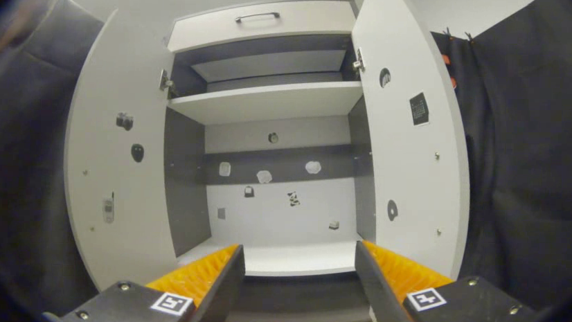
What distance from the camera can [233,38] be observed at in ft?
1.509

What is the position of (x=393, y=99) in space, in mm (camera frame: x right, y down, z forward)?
(167, -108, 304)

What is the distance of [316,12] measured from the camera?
0.456m

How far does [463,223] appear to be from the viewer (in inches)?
6.43

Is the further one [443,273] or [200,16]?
[200,16]

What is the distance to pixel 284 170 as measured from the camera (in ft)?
2.427

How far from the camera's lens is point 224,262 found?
0.409 ft

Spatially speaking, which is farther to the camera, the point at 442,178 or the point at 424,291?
the point at 442,178

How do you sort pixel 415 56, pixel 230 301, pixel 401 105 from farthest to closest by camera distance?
pixel 401 105, pixel 415 56, pixel 230 301

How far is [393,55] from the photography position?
27.0 centimetres

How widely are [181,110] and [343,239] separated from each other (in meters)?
0.674

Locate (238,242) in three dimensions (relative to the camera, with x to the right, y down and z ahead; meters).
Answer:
(-0.172, 0.330, 0.739)

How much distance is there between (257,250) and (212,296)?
627mm

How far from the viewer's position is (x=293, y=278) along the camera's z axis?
0.637 m

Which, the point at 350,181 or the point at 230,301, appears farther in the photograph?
the point at 350,181

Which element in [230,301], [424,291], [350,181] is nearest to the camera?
[424,291]

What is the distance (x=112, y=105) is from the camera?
0.279m

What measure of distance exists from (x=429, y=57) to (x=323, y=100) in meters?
0.372

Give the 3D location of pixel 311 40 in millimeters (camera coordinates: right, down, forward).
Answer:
(63, -347, 486)

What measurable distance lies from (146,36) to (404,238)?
65.6cm

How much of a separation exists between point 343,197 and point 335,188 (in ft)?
0.140

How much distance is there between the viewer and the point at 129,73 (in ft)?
1.014

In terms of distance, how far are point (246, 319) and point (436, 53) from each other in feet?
2.530
